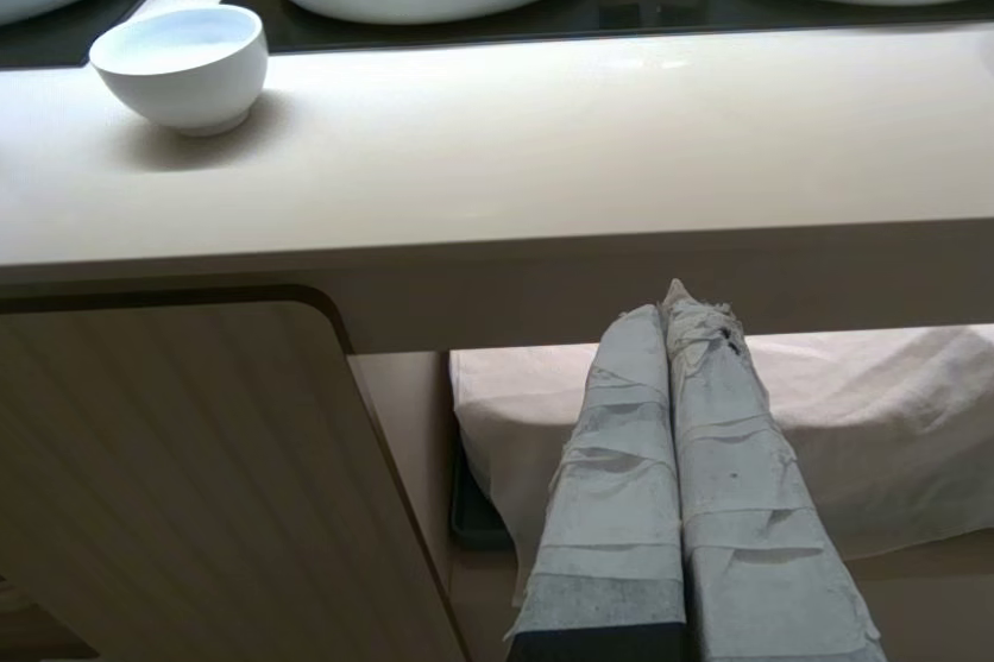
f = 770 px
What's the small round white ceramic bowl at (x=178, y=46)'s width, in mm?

101 mm

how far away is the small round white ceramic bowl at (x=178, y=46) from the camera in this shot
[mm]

547 mm

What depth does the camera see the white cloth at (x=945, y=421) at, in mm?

745 mm

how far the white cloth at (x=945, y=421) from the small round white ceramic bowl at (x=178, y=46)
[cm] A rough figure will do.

73 cm

